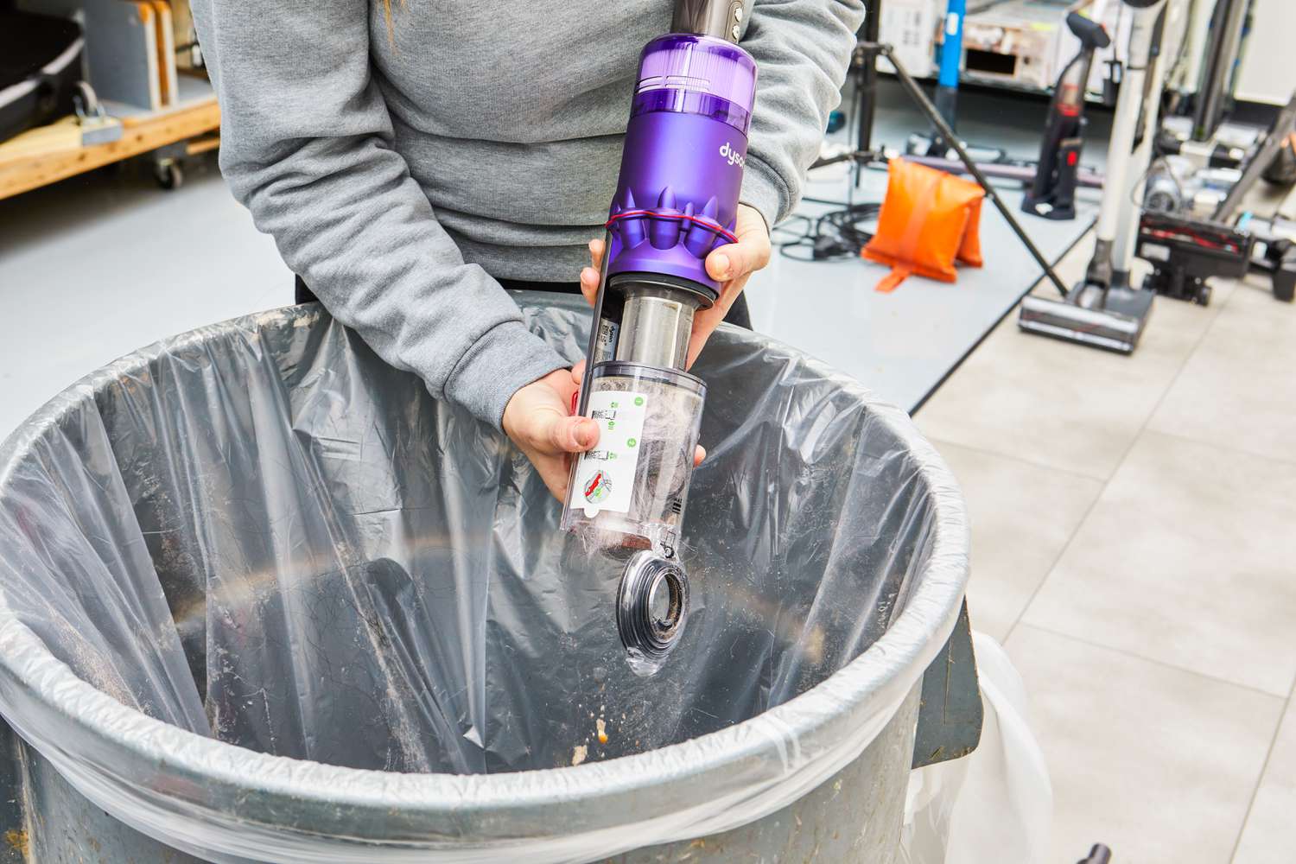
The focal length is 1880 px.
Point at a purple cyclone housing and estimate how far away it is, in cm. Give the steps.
Position in the image: (681, 163)
Edges: (657, 282), (707, 36)
Size in the image = sqrt((707 - 657)^2 + (282 - 36)^2) = 251 px
Physical size ≈ 18.0 cm
Depth = focal length * physical size / size in the image = 1880 * 18.0 / 251 = 134.8 cm
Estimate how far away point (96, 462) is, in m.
1.40
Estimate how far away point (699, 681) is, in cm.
151.7
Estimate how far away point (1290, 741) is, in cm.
186.1
